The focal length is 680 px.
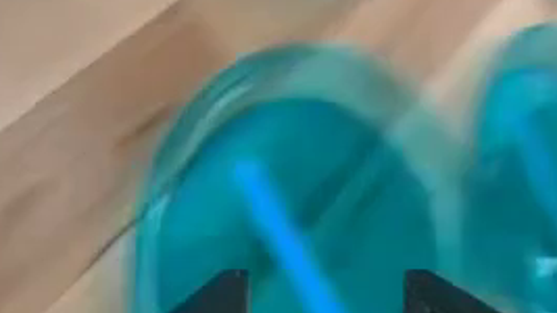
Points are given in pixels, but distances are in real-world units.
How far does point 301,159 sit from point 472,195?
0.323 ft

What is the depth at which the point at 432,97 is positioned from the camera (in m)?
0.292

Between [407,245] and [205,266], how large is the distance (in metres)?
0.095

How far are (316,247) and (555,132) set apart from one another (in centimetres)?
17.6

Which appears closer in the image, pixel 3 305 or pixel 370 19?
pixel 3 305

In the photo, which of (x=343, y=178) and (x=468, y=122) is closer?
(x=343, y=178)

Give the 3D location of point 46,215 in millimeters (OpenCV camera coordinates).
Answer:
(-63, 16, 183)

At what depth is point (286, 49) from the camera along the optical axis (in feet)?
0.803

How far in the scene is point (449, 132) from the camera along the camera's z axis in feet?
0.972

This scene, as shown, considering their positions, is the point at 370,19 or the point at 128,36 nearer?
the point at 128,36

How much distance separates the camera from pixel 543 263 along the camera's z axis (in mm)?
329

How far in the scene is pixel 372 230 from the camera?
0.259 metres

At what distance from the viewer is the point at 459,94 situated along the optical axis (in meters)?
0.304

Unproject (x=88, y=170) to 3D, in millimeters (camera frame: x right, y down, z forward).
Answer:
(-54, 4, 192)

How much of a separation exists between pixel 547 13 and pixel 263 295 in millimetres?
236

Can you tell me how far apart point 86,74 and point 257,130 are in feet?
0.203

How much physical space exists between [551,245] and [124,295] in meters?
0.229

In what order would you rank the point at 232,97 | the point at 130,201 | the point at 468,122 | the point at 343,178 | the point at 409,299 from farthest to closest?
the point at 468,122, the point at 343,178, the point at 232,97, the point at 130,201, the point at 409,299

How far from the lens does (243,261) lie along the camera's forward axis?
0.221m

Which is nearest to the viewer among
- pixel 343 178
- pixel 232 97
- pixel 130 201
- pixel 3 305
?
pixel 3 305

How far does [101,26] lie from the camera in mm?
201

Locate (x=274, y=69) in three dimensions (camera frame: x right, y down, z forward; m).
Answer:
(-0.002, -0.030, 0.240)

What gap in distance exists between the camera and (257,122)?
9.14 inches
